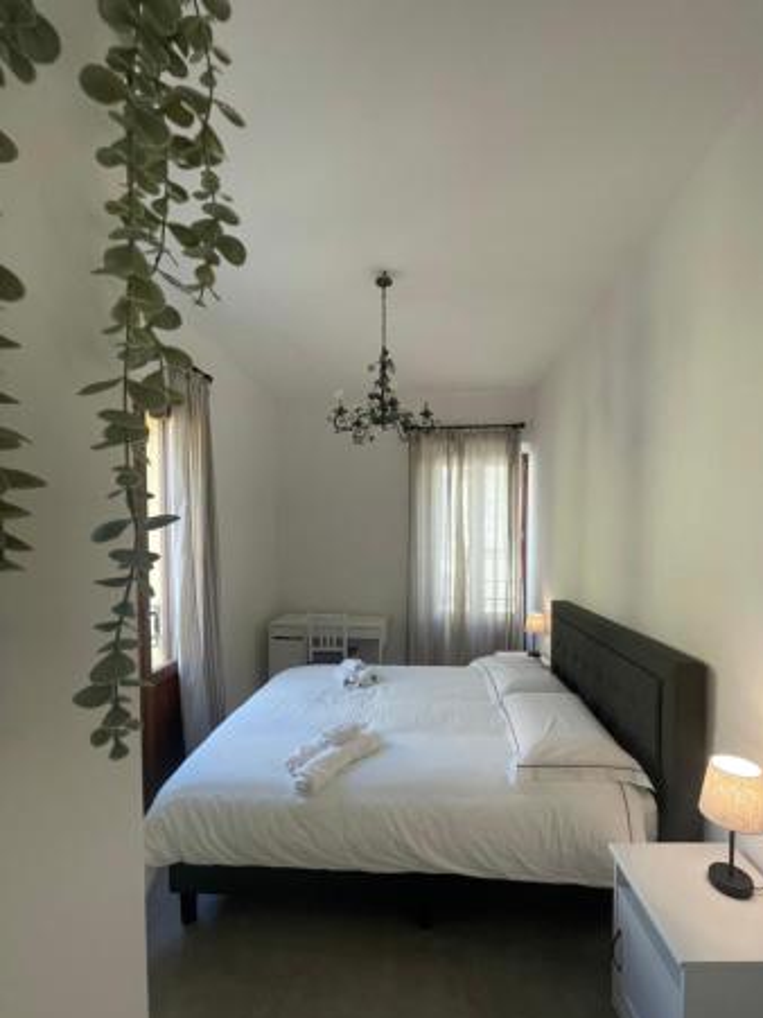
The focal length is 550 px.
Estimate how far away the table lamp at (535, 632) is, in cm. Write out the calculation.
Opposite edges: (535, 611), (535, 658)
Physical size ≈ 35.0 cm
Apparent size = 658 − 611 = 47 px
Depth = focal length × physical size ÷ apparent size = 550 × 35.0 ÷ 47 = 409.6 cm
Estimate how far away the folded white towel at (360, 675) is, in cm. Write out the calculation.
Opposite edges: (336, 674), (378, 674)
Physical size ≈ 26.9 cm
Apparent size = 378 − 336 = 42 px
Depth = focal length × physical size ÷ apparent size = 550 × 26.9 ÷ 42 = 352.3 cm
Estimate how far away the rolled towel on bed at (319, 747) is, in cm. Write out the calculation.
Opposite edges: (286, 766), (358, 723)
Physical size ≈ 36.1 cm
Apparent size = √((358 − 286)² + (766 − 723)²) = 84 px
Depth = focal length × physical size ÷ apparent size = 550 × 36.1 ÷ 84 = 236.4 cm
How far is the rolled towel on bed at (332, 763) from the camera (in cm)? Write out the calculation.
Opposite edges: (295, 788), (377, 733)
Physical size ≈ 39.8 cm
Apparent size = √((377 − 295)² + (788 − 733)²) = 99 px
Depth = focal length × physical size ÷ apparent size = 550 × 39.8 ÷ 99 = 221.1 cm
